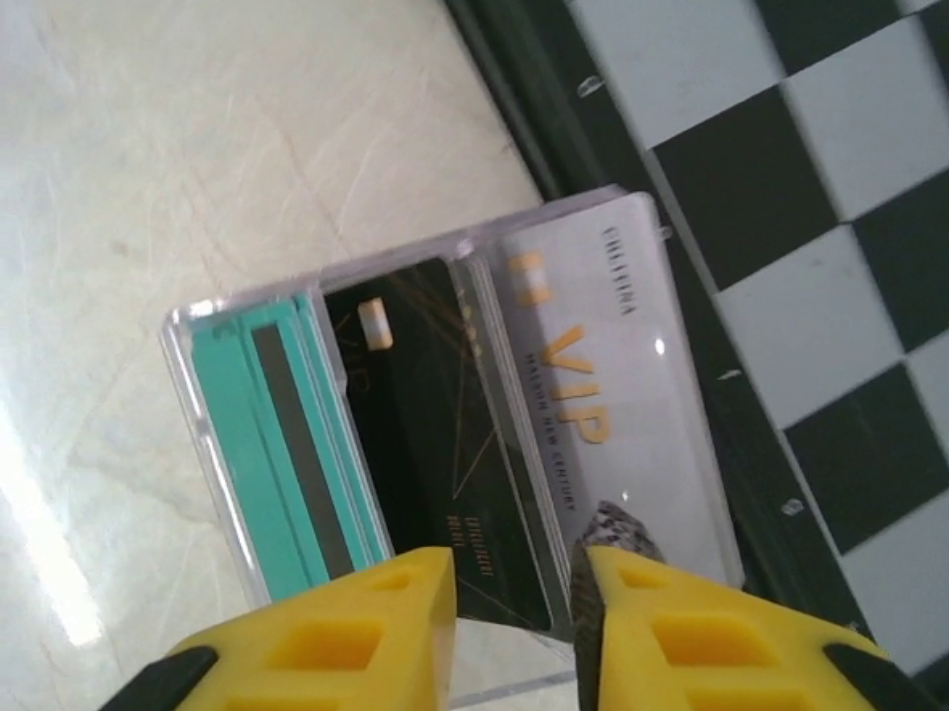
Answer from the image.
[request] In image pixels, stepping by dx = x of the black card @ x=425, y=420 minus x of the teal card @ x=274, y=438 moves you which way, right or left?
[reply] right
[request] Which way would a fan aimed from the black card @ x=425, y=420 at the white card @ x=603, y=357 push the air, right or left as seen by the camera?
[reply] right
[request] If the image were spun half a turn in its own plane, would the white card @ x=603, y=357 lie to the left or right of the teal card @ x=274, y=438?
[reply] left
